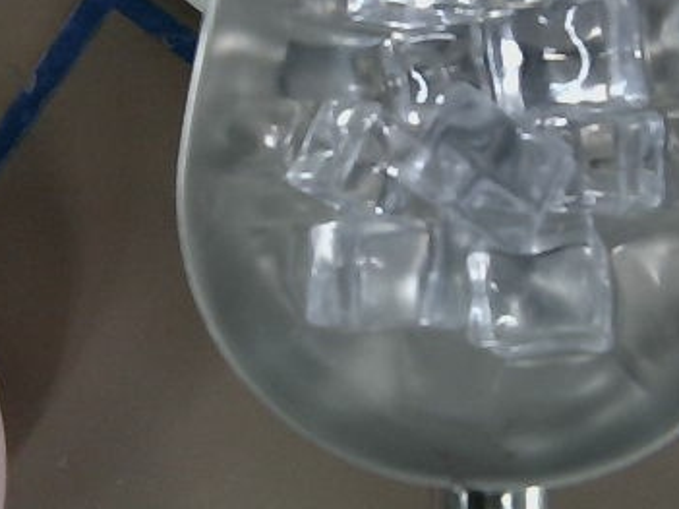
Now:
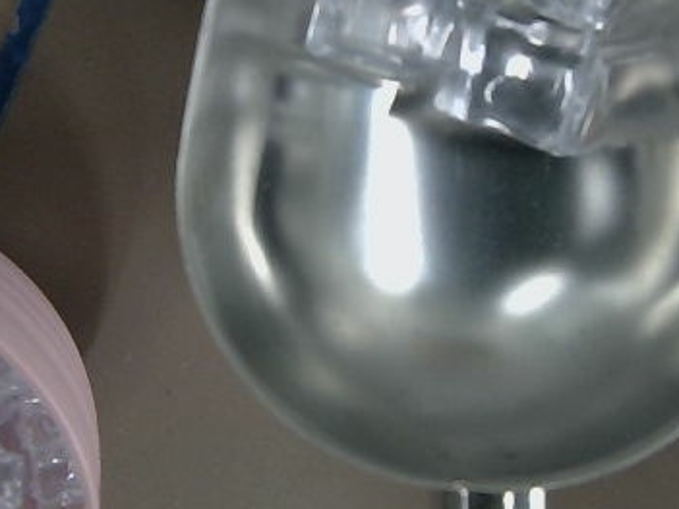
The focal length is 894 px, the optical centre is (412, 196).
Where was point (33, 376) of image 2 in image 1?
out of view
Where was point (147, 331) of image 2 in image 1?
[88, 435]
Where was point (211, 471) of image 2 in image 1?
out of view
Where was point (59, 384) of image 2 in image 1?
out of view
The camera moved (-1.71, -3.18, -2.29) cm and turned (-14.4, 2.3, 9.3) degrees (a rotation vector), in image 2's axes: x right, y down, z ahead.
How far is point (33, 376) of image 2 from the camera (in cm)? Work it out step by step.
In image 1: out of view, so can't triangulate
Depth ≈ 27.0 cm
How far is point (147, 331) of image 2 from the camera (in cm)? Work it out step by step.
In image 1: (88, 435)
Lens distortion: small
With the camera's turn undone = (88, 435) rotated by (14.4, -2.3, -9.3) degrees = (85, 258)
Disparity in y = 258 - 331 = -73 px
Pixels from centre = 258 - 196 = 62 px
Depth = (focal length × move down - pixels from centre × move ahead) / disparity = (894 × (-3.18) - 62 × (-2.29)) / (-73) = (-2842.92 - (-141.98)) / (-73) = -2700.94 / (-73) = 37.0 cm
